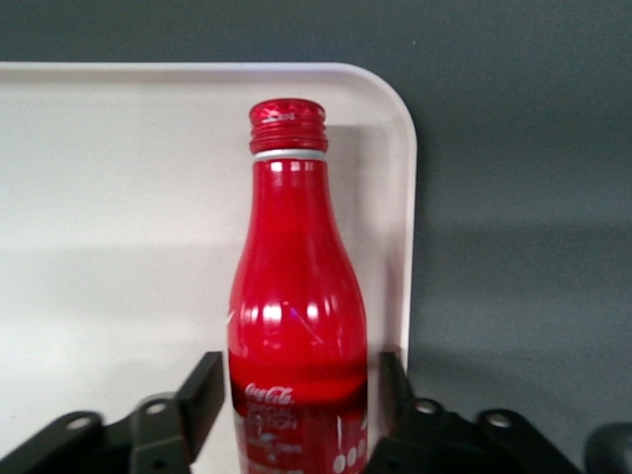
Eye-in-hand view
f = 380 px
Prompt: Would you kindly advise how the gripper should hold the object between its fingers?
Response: Grip its sides gently but firmly.

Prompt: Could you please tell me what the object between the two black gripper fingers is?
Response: It is a red Coca-Cola bottle with a red screw cap.

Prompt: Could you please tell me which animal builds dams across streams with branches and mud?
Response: The beaver.

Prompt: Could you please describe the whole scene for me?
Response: A red bottle with white lettering is on a pale, round-cornered tray, with black gripper fingers on either side of it. The tray is on a plain dark grey surface, which shows above it and to its right.

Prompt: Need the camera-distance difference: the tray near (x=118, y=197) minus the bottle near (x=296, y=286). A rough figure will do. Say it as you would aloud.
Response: forty-seven millimetres

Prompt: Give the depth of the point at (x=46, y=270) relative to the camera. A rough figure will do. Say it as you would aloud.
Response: one hundred seventy-eight millimetres

